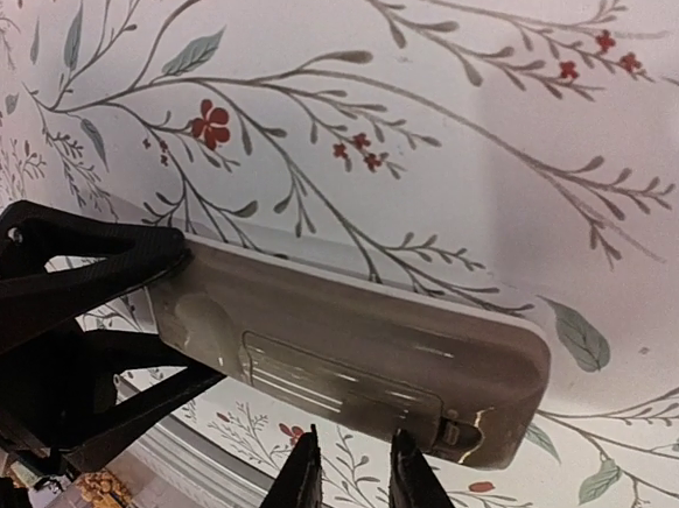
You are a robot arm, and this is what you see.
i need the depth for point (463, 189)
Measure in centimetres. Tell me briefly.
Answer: The depth of point (463, 189) is 8.4 centimetres.
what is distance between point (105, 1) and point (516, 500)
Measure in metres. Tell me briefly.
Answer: The Euclidean distance from point (105, 1) to point (516, 500) measures 0.239 metres.
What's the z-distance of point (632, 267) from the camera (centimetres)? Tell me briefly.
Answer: Along the camera's viewing axis, point (632, 267) is 7.2 centimetres out.
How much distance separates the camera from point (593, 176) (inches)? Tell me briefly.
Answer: From where the picture was taken, point (593, 176) is about 2.7 inches away.
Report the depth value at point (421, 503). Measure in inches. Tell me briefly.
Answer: Relative to the camera, point (421, 503) sits at a depth of 2.4 inches.
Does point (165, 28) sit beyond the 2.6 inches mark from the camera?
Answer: Yes.
